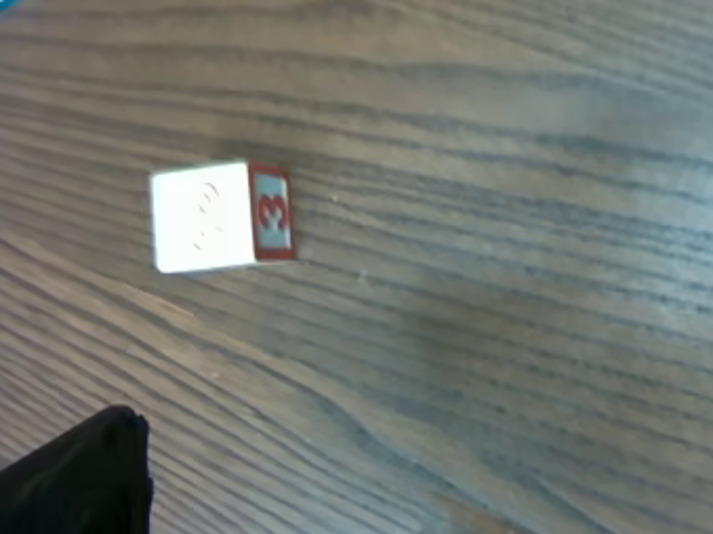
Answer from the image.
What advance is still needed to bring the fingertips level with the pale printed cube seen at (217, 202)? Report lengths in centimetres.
10.5
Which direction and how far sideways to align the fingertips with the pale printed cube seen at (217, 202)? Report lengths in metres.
0.069 left
